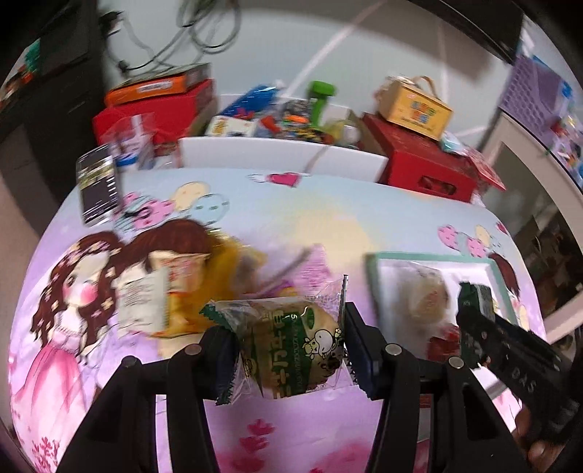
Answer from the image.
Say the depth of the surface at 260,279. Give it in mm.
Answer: 252 mm
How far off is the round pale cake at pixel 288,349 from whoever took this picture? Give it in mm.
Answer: 92 mm
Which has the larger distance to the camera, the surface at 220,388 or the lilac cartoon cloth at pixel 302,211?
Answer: the lilac cartoon cloth at pixel 302,211
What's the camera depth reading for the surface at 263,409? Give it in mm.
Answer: 172 mm
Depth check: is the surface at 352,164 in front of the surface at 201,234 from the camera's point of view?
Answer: no
